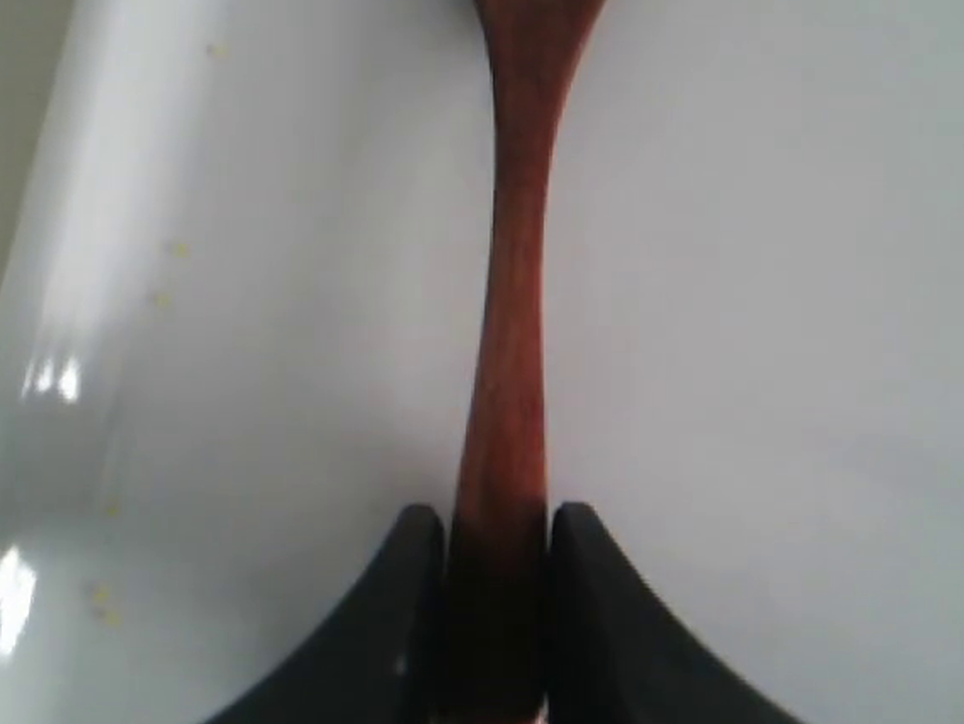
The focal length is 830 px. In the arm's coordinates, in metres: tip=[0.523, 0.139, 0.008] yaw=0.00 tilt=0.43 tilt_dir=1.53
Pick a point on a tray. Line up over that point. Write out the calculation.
Tray: at (810, 312)
Where the gripper would land: (495, 566)
Offset right in the picture ≈ 0.052 m
Offset up in the picture ≈ 0.039 m
Picture right, in the arm's axes = (cos(yaw), sin(yaw)) = (cos(0.00), sin(0.00)) = (1.000, 0.000)
Picture up, in the arm's axes = (-sin(yaw), cos(yaw)) = (0.000, 1.000)
Move = offset right × picture right + offset up × picture up = 0.052 × (1.000, 0.000) + 0.039 × (0.000, 1.000) = (0.052, 0.039) m
New position = tip + move = (0.523, 0.139) + (0.052, 0.039) = (0.575, 0.178) m
Length of the move = √(0.052² + 0.039²) = 0.065 m
Already lined up (within 0.02 m)? 0.065 ≥ 0.02, so no
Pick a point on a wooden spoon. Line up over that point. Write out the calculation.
Wooden spoon: at (505, 363)
Where the gripper would land: (495, 566)
Offset right in the picture ≈ 0.001 m
Offset up in the picture ≈ 0.028 m
Picture right, in the arm's axes = (cos(yaw), sin(yaw)) = (cos(0.00), sin(0.00)) = (1.000, 0.000)
Picture up, in the arm's axes = (-sin(yaw), cos(yaw)) = (0.000, 1.000)
Move = offset right × picture right + offset up × picture up = 0.001 × (1.000, 0.000) + 0.028 × (0.000, 1.000) = (0.001, 0.028) m
New position = tip + move = (0.523, 0.139) + (0.001, 0.028) = (0.524, 0.167) m
Length of the move = √(0.001² + 0.028²) = 0.028 m
Already lined up (within 0.02 m)? 0.028 ≥ 0.02, so no
